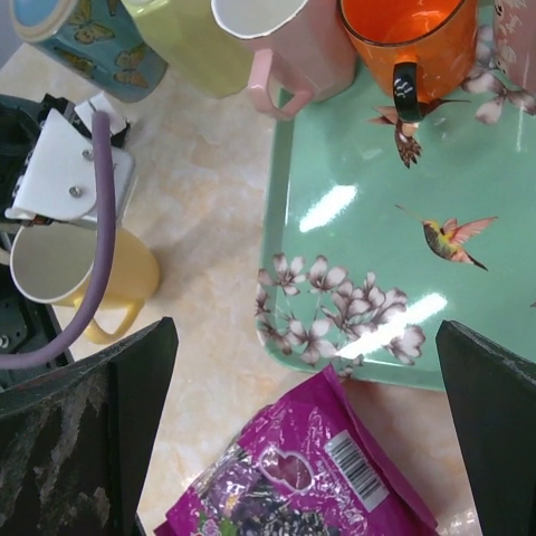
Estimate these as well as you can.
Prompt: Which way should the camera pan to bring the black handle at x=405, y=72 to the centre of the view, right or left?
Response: right

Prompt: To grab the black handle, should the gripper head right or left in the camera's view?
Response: right

